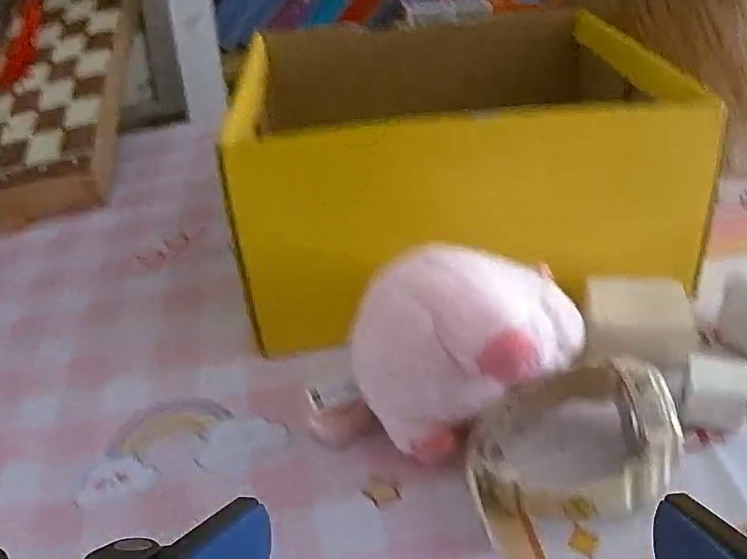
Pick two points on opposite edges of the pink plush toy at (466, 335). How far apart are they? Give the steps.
Physical span ≈ 8.9 cm
Opposite edges: (420, 462), (496, 255)
Span in the image = √((496 - 420)² + (462 - 255)²) = 221 px
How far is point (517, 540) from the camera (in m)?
0.262
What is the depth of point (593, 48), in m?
0.448
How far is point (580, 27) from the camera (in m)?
0.461
